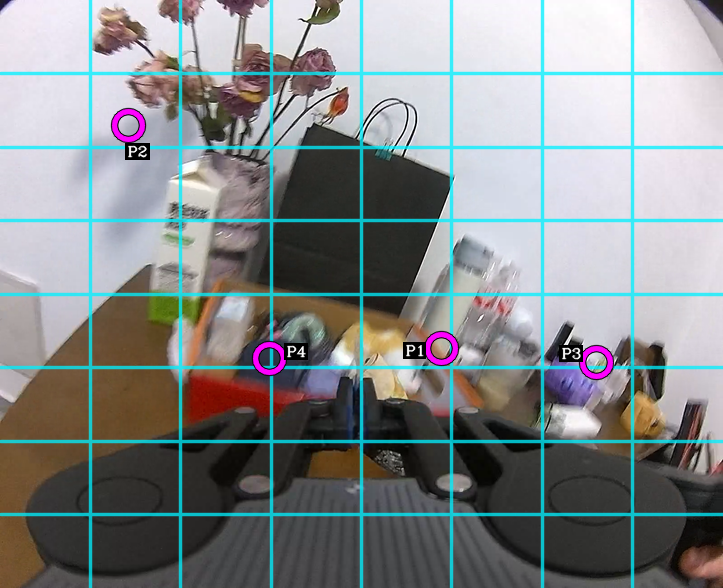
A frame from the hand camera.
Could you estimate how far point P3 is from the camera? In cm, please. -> 90.5 cm or so.
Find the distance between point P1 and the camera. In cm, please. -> Looks like 57.8 cm.
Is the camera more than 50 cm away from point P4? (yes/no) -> No
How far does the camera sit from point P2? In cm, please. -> 47.6 cm from the camera.
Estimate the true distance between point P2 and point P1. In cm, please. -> Around 73.5 cm.
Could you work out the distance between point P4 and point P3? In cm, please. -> About 104.5 cm apart.
